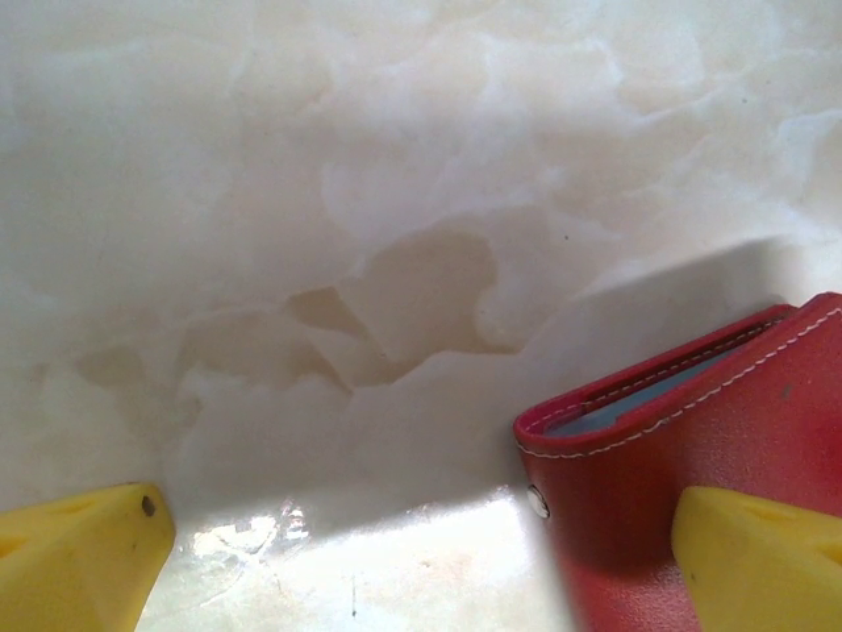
Relative to the gripper, how far over to the left or right is the small red leather-like folding wallet at (734, 408)? No need to be exact. Write numbers in words.

Right six centimetres.

Tell me how far into the scene the small red leather-like folding wallet at (734, 408) sits, measured from the camera. No need to be exact. Write numbers in words.

Nine centimetres.

